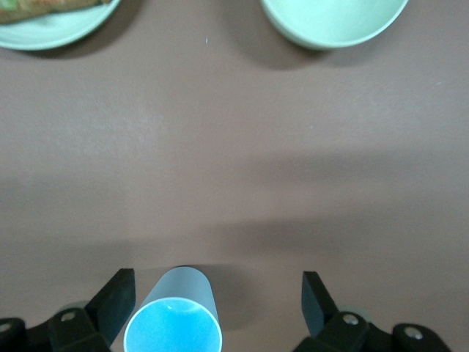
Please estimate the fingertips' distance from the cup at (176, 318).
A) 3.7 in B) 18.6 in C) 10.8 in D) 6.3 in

D) 6.3 in

